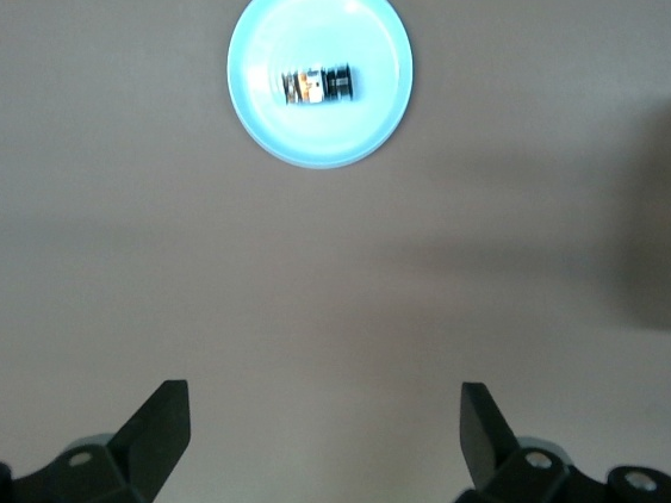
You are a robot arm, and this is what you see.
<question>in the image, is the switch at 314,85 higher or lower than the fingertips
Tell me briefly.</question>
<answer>The switch at 314,85 is higher in the image.</answer>
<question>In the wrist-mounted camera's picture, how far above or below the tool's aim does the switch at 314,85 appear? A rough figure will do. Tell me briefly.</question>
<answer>Target offset 18 centimetres up.</answer>
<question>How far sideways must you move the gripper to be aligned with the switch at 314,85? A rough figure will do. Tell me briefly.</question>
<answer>Just about 3 centimetres to the left.</answer>
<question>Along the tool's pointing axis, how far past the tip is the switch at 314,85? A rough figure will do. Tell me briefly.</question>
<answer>Close to 29 centimetres.</answer>
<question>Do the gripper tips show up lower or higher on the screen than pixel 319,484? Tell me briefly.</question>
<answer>The gripper tips are higher in the photo.</answer>
